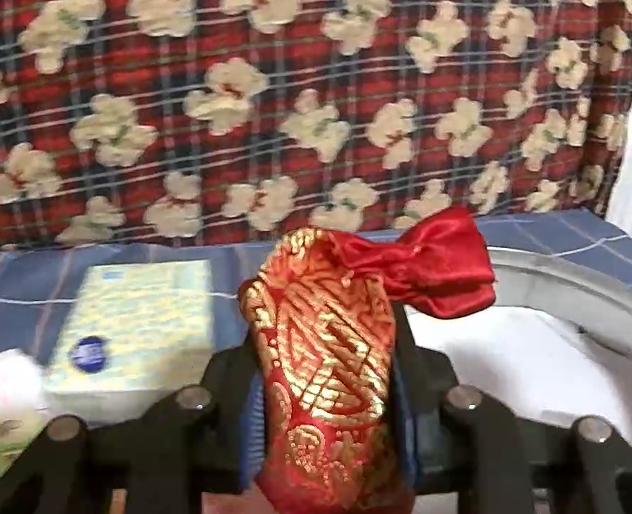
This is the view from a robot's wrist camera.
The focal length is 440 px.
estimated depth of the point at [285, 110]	410 mm
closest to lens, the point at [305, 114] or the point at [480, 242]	The point at [480, 242]
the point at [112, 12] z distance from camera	299 mm
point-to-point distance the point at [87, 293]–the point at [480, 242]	244 mm
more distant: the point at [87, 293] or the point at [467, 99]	The point at [467, 99]
